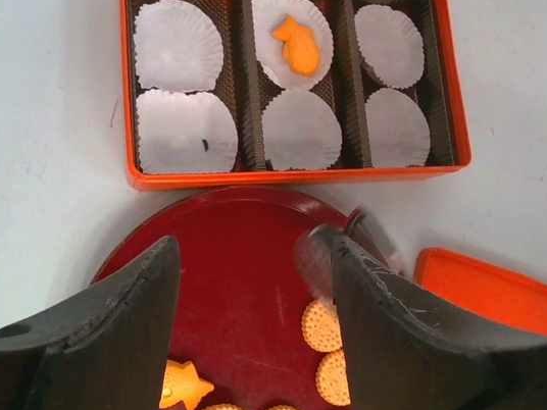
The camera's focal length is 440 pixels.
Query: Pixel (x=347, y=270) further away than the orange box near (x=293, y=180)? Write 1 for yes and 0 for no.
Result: 0
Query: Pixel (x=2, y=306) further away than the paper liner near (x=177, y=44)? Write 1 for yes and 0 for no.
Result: 0
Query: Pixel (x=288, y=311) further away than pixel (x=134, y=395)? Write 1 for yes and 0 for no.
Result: 1
